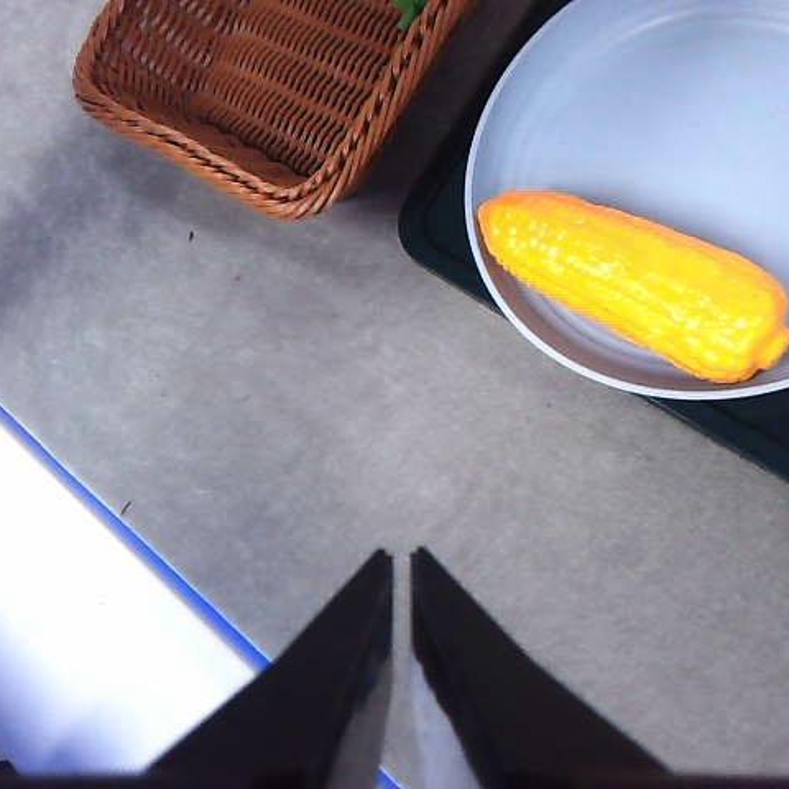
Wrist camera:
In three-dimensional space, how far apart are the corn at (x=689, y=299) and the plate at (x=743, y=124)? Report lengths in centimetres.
Looks like 10.3 centimetres.
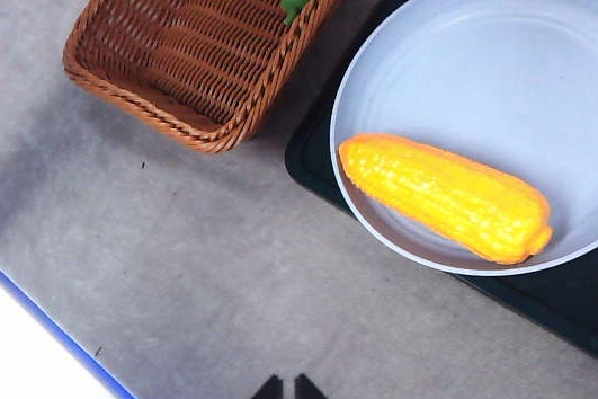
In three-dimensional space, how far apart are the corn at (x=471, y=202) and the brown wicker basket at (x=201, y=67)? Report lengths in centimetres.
Looks like 25.6 centimetres.
